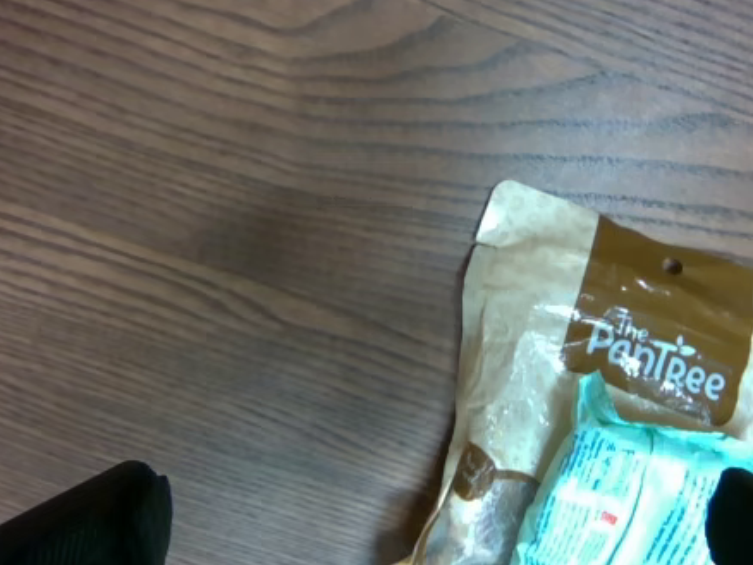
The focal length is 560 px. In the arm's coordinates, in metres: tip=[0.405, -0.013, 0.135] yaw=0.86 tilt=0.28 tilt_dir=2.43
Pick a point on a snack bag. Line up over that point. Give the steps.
Snack bag: pixel (707, 340)
Spot straight below the gripper: (426, 321)
Offset right in the image ≈ 0.106 m
Offset up in the image ≈ -0.001 m
Image right, in the arm's axes = (cos(yaw), sin(yaw)) = (cos(0.86), sin(0.86)) = (0.652, 0.758)
Image up, in the arm's axes = (-sin(yaw), cos(yaw)) = (-0.758, 0.652)
Move = offset right * image right + offset up * image up = 0.106 * (0.652, 0.758) + (-0.001) * (-0.758, 0.652) = (0.070, 0.080) m
Goal = tip + move = (0.405, -0.013) + (0.070, 0.080) = (0.475, 0.067) m
Length of the move = sqrt(0.070^2 + 0.080^2) = 0.106 m
Lined up already (within 0.02 m)? 0.106 >= 0.02, so no
